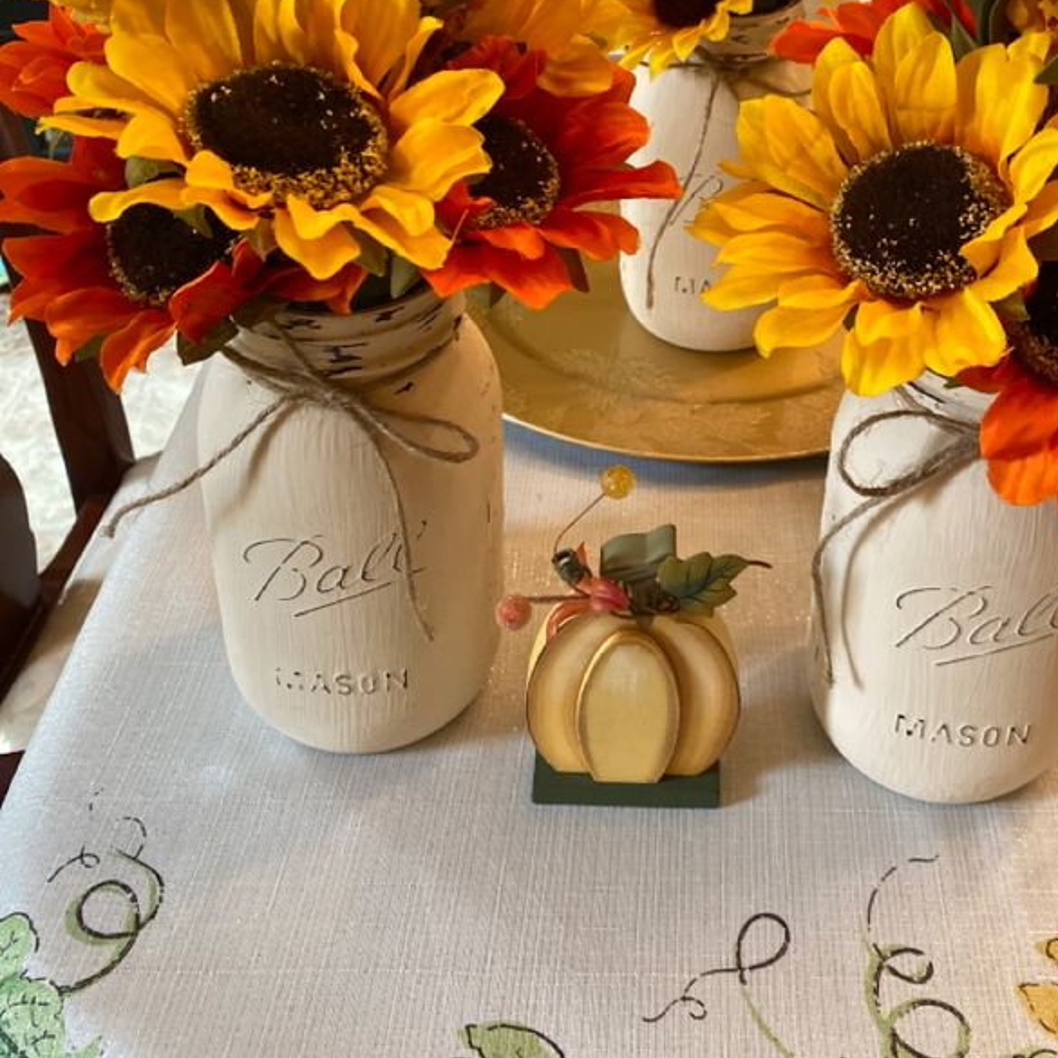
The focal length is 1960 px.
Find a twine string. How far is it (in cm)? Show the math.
Pixel: (339, 404)
Endpoints: (122, 505), (476, 454)
Size in the image = sqrt((476 - 122)^2 + (505 - 454)^2) = 358 px
Physical size ≈ 10.6 cm
Distance from the camera = focal length * physical size / size in the image = 1960 * 10.6 / 358 = 58.0 cm
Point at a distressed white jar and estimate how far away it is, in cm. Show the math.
Pixel: (344, 525)
Endpoints: (351, 749), (362, 311)
Size in the image = sqrt((362 - 351)^2 + (749 - 311)^2) = 438 px
Physical size ≈ 13.6 cm
Distance from the camera = focal length * physical size / size in the image = 1960 * 13.6 / 438 = 60.9 cm
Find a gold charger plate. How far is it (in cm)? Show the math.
Pixel: (653, 382)
Endpoints: (491, 346), (831, 422)
Size in the image = sqrt((831 - 491)^2 + (422 - 346)^2) = 348 px
Physical size ≈ 14.6 cm
Distance from the camera = focal length * physical size / size in the image = 1960 * 14.6 / 348 = 82.2 cm
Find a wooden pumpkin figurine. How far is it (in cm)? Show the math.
Pixel: (633, 662)
Endpoints: (619, 785), (626, 467)
Size in the image = sqrt((626 - 619)^2 + (785 - 467)^2) = 318 px
Physical size ≈ 10.0 cm
Distance from the camera = focal length * physical size / size in the image = 1960 * 10.0 / 318 = 61.6 cm
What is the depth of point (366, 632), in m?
0.617
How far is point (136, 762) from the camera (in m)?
0.640
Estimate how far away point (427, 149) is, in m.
0.537
